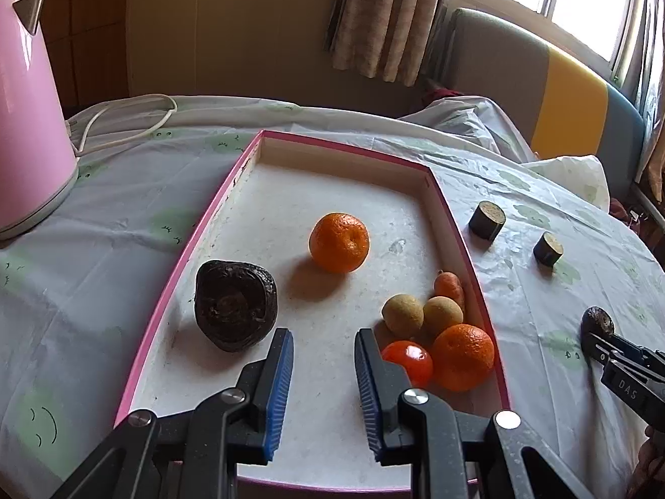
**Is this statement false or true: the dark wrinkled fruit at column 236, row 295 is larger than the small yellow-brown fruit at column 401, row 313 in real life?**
true

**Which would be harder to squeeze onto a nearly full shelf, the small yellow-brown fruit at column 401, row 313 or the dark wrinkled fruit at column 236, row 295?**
the dark wrinkled fruit

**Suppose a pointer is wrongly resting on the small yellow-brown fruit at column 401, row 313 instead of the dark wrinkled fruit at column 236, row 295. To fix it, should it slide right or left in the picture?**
left

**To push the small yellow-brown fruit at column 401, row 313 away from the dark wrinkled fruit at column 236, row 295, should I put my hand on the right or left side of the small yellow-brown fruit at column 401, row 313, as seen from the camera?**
left

